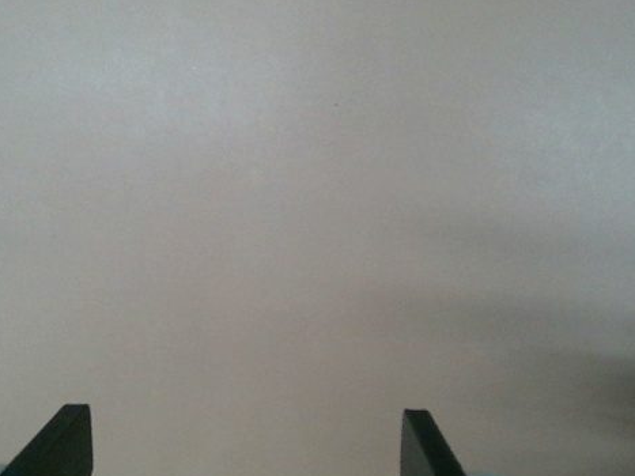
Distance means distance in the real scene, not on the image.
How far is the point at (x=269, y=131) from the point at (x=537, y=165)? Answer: 11.8 inches
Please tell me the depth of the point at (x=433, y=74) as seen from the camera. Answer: 23.0 inches
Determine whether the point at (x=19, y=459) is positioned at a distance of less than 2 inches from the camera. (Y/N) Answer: N
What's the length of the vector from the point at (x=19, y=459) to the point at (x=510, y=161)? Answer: 22.6 inches
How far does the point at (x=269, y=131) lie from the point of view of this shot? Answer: 23.5 inches
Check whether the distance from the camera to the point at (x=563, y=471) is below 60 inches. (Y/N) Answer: Y
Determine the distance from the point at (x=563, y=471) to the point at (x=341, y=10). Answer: 23.5 inches
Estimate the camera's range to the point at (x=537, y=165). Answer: 23.5 inches
